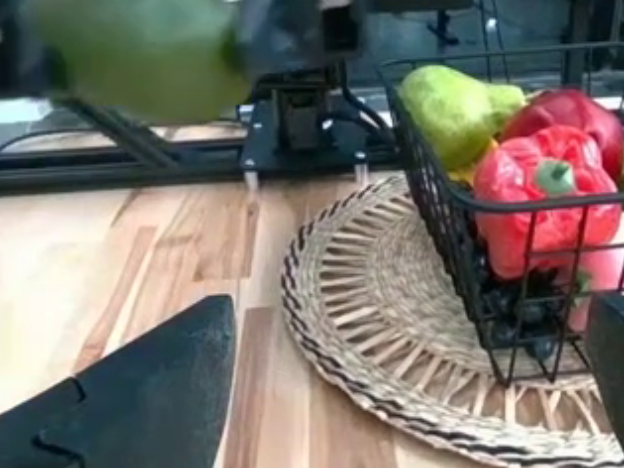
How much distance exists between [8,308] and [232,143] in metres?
0.287

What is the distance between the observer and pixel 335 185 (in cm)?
61.0

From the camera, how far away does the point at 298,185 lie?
61.7 centimetres

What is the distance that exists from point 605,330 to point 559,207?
195mm

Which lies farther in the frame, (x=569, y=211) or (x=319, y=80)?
(x=319, y=80)

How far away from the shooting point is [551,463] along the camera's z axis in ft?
1.001

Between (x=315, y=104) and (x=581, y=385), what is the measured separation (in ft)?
1.243

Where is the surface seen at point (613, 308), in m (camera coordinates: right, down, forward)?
(0.046, 0.011, 0.094)

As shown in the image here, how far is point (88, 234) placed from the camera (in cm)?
56.3

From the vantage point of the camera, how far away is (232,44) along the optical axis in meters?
0.232

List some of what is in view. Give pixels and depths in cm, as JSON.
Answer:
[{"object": "woven mat", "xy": [347, 318], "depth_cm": 42.2}, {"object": "glossy red pepper", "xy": [516, 238], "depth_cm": 30.7}]

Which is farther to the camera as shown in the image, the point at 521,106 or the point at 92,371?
the point at 521,106

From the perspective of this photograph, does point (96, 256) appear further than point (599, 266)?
Yes

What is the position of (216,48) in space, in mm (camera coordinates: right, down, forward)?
(-34, -67, 230)

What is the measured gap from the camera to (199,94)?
234mm

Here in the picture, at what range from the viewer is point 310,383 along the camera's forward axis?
1.241 ft

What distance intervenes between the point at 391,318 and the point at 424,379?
6.1cm

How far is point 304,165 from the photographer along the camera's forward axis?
620 mm
